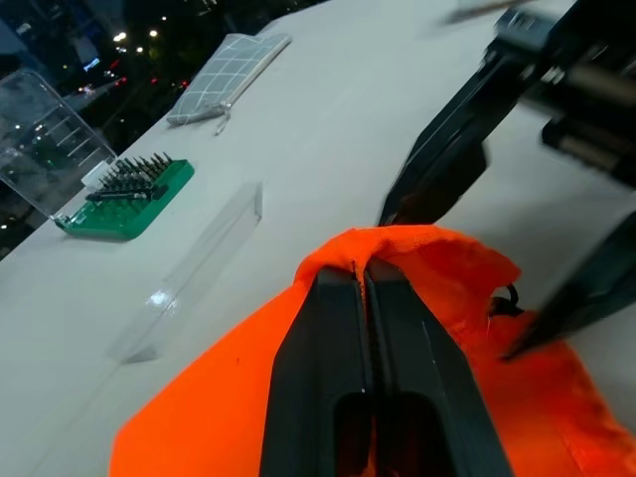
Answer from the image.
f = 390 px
please estimate depth for pixel (581, 421)
Answer in centimetres. The depth of pixel (581, 421) is 11.6 cm.
Tell me by how much pixel (212, 112) is farther from the camera than pixel (465, 174). Answer in centimetres. The range offset of pixel (212, 112) beyond pixel (465, 174) is 38.7 cm.
Give me the depth of pixel (28, 257). Answer in centimetres. Pixel (28, 257) has a depth from the camera of 47.6 cm.
dist pixel (465, 174) to pixel (140, 367)? Answer in centimetres. Pixel (140, 367) lies at a distance from pixel (465, 174) of about 21.2 cm.
